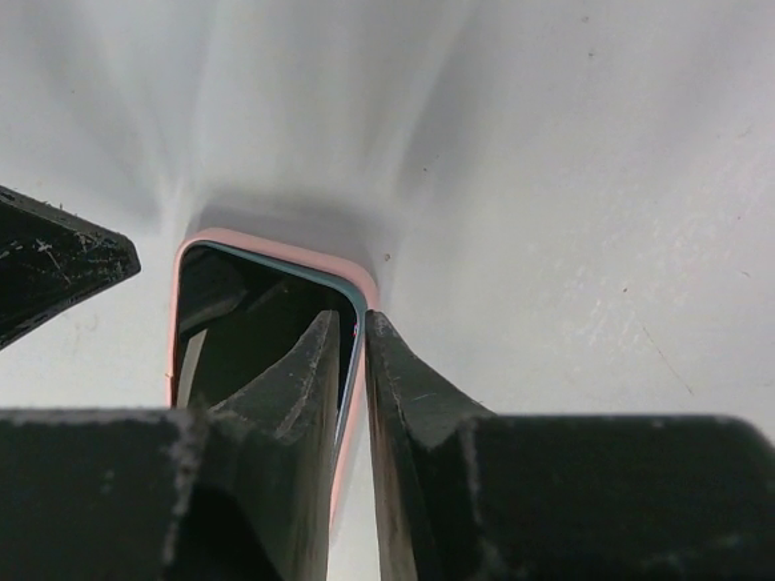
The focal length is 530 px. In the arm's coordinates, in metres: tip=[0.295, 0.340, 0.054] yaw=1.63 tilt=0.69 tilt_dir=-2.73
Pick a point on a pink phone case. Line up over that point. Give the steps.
Pink phone case: pixel (329, 264)
Where the gripper would land: (385, 274)
Gap right in the image ≈ -0.019 m
Gap up in the image ≈ 0.004 m
Image right, in the arm's axes = (cos(yaw), sin(yaw)) = (cos(1.63), sin(1.63)) = (-0.059, 0.998)
Image up, in the arm's axes = (-sin(yaw), cos(yaw)) = (-0.998, -0.059)
Move = gap right × image right + gap up × image up = -0.019 × (-0.059, 0.998) + 0.004 × (-0.998, -0.059) = (-0.003, -0.019) m
Goal = tip + move = (0.295, 0.340) + (-0.003, -0.019) = (0.292, 0.321) m
Length of the move = √((-0.003)² + (-0.019)²) = 0.019 m
Lined up before moving (within 0.02 m)? 0.019 < 0.02, so yes
